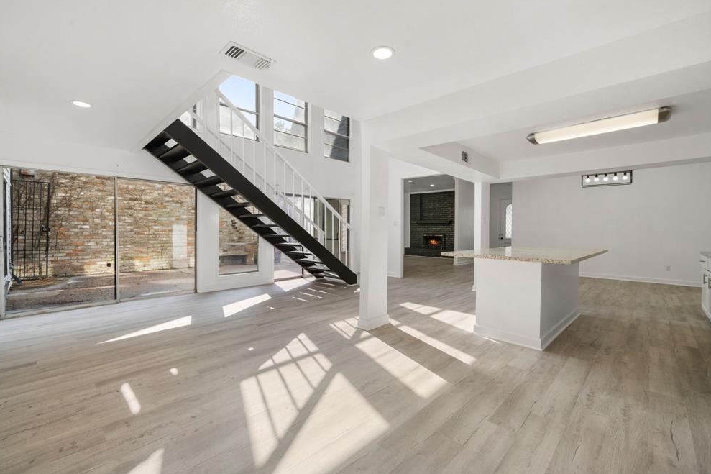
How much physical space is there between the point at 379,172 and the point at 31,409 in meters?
3.57

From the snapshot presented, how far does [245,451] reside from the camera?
5.77 feet

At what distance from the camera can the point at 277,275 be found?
301 inches

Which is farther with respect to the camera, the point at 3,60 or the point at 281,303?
the point at 281,303

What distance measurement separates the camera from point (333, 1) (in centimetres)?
182

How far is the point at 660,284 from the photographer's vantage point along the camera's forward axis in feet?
22.0

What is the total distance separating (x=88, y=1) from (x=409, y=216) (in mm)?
12930

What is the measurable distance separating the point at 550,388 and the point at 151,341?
371 cm

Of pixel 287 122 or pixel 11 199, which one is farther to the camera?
pixel 287 122

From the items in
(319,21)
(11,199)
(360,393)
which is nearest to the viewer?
(319,21)

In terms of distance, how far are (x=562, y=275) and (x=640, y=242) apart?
483 centimetres

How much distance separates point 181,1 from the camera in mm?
1780

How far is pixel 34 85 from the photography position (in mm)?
2793

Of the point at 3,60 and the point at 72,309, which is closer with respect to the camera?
the point at 3,60

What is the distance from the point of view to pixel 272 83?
2.82 m

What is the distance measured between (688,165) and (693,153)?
258 cm

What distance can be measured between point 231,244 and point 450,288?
4.37m

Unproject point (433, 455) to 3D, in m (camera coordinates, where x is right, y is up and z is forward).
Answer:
(0.41, -1.14, 1.71)

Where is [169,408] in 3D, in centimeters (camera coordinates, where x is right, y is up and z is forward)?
(-122, -112, 218)

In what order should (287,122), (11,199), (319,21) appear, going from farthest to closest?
(287,122)
(11,199)
(319,21)

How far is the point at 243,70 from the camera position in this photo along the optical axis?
8.42 ft

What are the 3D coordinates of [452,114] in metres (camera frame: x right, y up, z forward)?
(0.91, 1.15, 3.04)

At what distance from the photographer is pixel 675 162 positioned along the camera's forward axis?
4928mm
